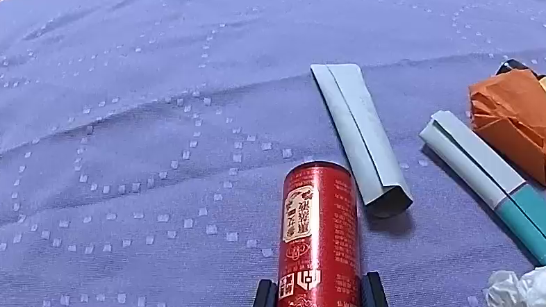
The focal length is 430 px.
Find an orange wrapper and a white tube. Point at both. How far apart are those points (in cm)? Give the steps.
Orange wrapper: pixel (524, 123), depth ≈ 15.9 cm
White tube: pixel (361, 137), depth ≈ 15.8 cm
Difference in the image plane ≈ 6.9 cm
Depth difference = 15.9 - 15.8 = 0.1 cm
Straight-line distance = √(difference in the image plane² + depth difference²) = √(6.9² + 0.1²) = 6.9 cm
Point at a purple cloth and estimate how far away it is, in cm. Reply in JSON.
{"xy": [35, 172], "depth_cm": 15.9}
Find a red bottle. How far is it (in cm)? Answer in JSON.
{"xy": [317, 235], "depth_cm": 11.5}
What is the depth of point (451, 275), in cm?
13.5
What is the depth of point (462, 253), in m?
0.140
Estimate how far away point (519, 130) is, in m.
0.158
